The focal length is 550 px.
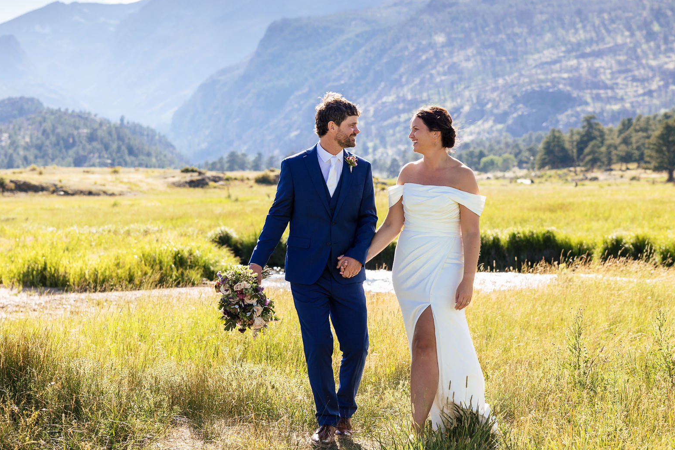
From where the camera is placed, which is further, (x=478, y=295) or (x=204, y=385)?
(x=478, y=295)

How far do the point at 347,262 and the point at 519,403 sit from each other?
7.74 ft

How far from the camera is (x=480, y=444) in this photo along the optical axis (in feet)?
14.0

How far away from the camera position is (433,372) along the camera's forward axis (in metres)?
4.49

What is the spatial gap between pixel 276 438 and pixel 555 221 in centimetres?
1856

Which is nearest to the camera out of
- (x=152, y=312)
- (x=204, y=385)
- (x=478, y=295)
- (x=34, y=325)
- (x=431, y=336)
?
(x=431, y=336)

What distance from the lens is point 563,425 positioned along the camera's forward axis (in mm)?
4806

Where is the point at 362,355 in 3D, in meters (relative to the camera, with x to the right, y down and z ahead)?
(0.22, 1.18, 5.05)

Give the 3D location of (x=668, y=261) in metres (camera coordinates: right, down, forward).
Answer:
(8.27, 0.89, 14.19)

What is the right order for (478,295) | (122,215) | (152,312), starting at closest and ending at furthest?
(152,312), (478,295), (122,215)

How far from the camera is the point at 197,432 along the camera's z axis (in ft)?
16.9

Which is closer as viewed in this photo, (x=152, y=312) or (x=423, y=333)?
(x=423, y=333)

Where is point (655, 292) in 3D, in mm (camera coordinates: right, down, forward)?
(5240, 1103, 9367)

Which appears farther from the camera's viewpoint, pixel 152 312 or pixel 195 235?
pixel 195 235

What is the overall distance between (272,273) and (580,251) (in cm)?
945

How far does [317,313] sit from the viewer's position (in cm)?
487

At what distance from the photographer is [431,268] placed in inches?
179

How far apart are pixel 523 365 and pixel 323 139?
11.7ft

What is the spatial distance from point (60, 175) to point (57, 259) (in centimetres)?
5700

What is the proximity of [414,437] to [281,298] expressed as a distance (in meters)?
5.81

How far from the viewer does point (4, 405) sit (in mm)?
4958

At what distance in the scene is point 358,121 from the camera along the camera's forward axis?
15.0ft

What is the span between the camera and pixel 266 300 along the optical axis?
16.1 ft
